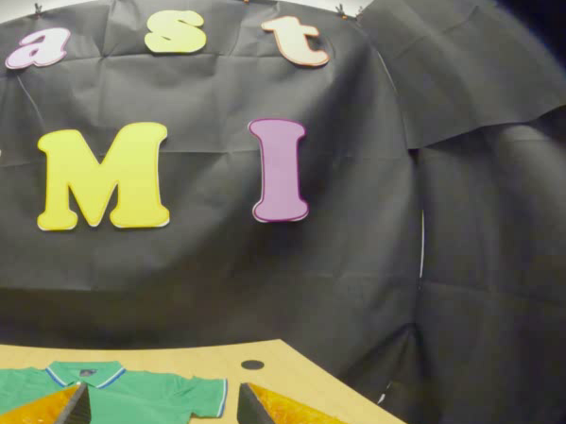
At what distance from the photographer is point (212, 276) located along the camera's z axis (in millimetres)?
723

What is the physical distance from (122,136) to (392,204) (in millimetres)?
784

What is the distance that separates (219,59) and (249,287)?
2.513ft

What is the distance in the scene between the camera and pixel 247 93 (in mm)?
818

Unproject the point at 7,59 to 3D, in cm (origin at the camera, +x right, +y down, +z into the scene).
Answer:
(-77.8, -64.0, 54.9)

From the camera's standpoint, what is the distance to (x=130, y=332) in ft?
2.087

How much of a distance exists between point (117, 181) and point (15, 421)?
705 millimetres

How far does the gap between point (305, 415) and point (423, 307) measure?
84.2cm

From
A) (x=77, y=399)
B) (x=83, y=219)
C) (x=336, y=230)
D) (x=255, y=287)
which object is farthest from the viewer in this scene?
(x=336, y=230)

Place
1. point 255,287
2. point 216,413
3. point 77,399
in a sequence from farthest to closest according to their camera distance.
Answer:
point 255,287
point 216,413
point 77,399

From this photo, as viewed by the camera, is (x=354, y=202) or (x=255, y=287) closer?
(x=255, y=287)

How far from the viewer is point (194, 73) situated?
0.779 m

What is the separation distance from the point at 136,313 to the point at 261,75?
856 millimetres

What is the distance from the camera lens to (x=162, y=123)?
2.370ft

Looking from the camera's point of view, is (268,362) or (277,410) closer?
(277,410)

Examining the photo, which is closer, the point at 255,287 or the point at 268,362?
the point at 268,362

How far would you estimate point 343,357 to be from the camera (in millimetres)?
786

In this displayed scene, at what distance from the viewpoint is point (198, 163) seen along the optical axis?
0.735 m

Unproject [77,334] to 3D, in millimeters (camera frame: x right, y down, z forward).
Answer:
(-504, 354, 570)

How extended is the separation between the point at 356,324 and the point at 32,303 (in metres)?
0.889

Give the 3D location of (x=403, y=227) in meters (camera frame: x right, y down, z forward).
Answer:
(0.371, 0.035, 0.864)

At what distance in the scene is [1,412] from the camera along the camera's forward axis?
20.8 centimetres

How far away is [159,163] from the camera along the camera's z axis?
0.702 metres
